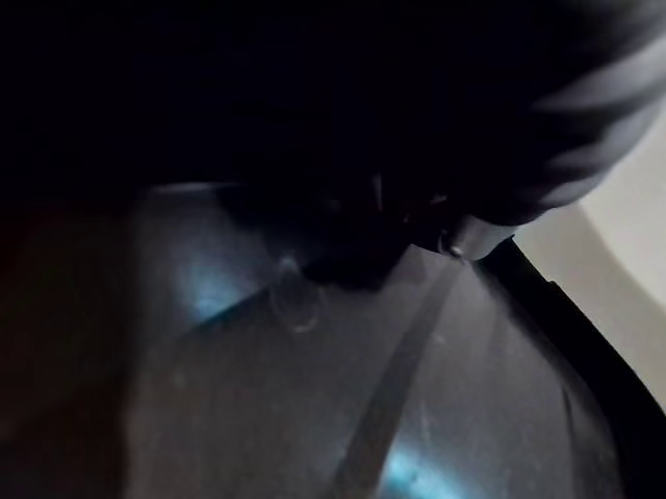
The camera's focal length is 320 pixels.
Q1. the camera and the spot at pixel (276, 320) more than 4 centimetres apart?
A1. yes

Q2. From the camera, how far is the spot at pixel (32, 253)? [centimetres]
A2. approx. 5.1 centimetres

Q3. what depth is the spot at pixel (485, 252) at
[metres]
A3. approx. 0.085 metres

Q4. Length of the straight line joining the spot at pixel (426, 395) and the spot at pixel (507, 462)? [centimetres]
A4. approx. 2.9 centimetres

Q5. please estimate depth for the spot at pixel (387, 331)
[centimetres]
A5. approx. 7.9 centimetres

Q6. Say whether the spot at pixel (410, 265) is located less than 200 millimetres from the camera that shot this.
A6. yes

